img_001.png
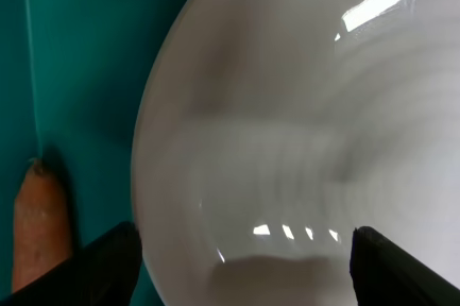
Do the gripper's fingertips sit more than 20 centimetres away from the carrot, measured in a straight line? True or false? false
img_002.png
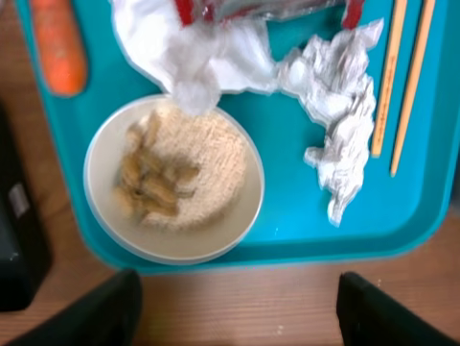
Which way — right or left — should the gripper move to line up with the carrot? left
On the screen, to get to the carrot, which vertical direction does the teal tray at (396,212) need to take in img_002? up
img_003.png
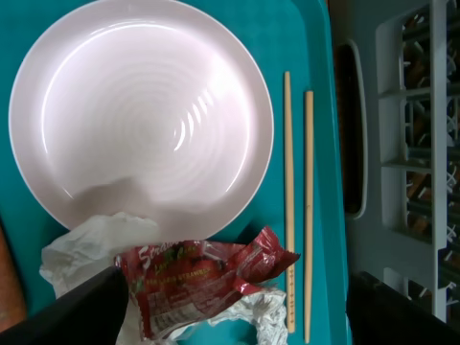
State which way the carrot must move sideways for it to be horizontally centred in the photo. right
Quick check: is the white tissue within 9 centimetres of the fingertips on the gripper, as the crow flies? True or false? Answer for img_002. false
